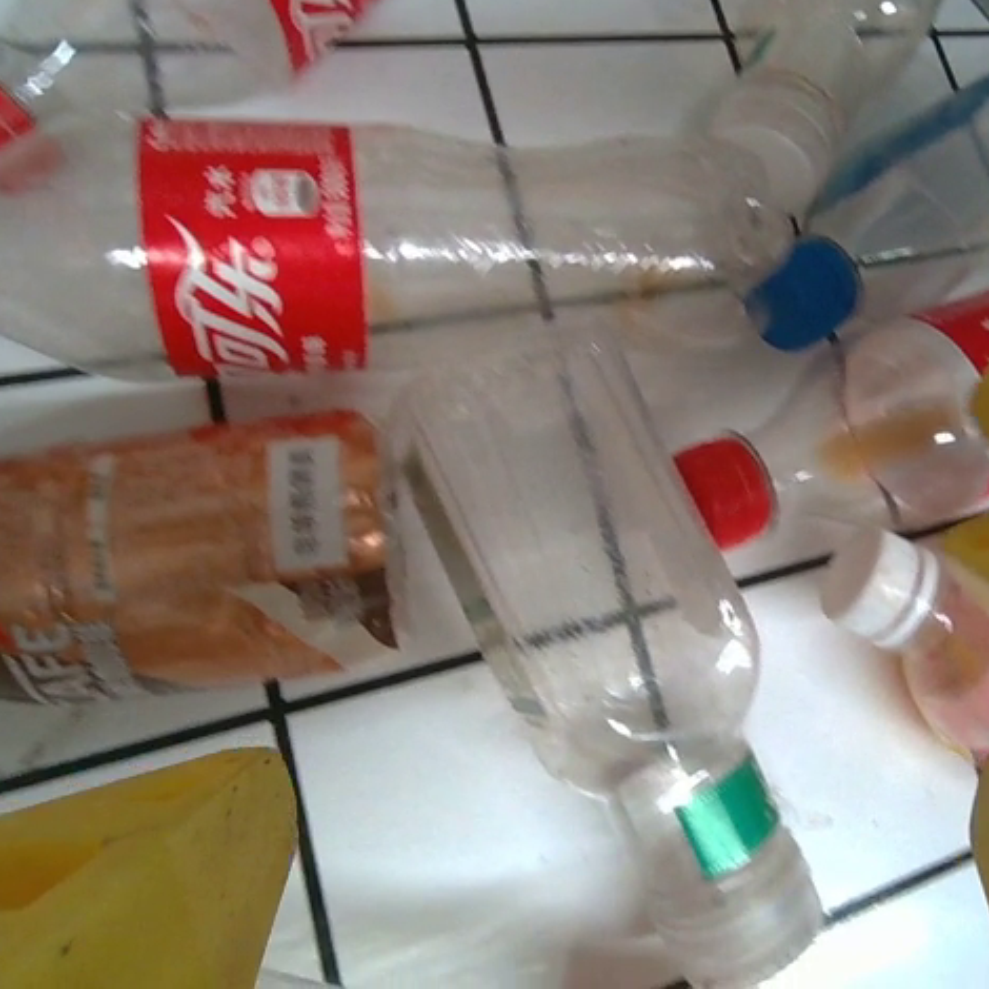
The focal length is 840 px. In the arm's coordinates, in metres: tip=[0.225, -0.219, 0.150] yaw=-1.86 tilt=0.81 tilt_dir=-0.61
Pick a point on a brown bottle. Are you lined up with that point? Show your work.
Brown bottle: at (142, 548)
Spot straight below the gripper: (464, 762)
Gap right in the picture ≈ -0.073 m
Gap up in the picture ≈ 0.041 m
Picture right, in the arm's axes = (cos(yaw), sin(yaw)) = (cos(-1.86), sin(-1.86)) = (-0.285, -0.958)
Picture up, in the arm's axes = (-sin(yaw), cos(yaw)) = (0.958, -0.285)
Move = gap right · picture right + gap up · picture up = -0.073 · (-0.285, -0.958) + 0.041 · (0.958, -0.285) = (0.060, 0.058) m
New position = tip + move = (0.225, -0.219) + (0.060, 0.058) = (0.285, -0.161) m
Length of the move = √(0.060² + 0.058²) = 0.083 m
Lined up (within 0.02 m)? 0.083 ≥ 0.02, so no
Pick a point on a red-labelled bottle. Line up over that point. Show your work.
Red-labelled bottle: at (373, 243)
Spot straight below the gripper: (464, 762)
Gap right in the picture ≈ -0.035 m
Gap up in the picture ≈ 0.119 m
Picture right, in the arm's axes = (cos(yaw), sin(yaw)) = (cos(-1.86), sin(-1.86)) = (-0.285, -0.958)
Picture up, in the arm's axes = (-sin(yaw), cos(yaw)) = (0.958, -0.285)
Move = gap right · picture right + gap up · picture up = -0.035 · (-0.285, -0.958) + 0.119 · (0.958, -0.285) = (0.124, 0.000) m
New position = tip + move = (0.225, -0.219) + (0.124, 0.000) = (0.349, -0.219) m
Length of the move = √(0.124² + 0.000²) = 0.124 m
Lined up already (within 0.02 m)? 0.124 ≥ 0.02, so no
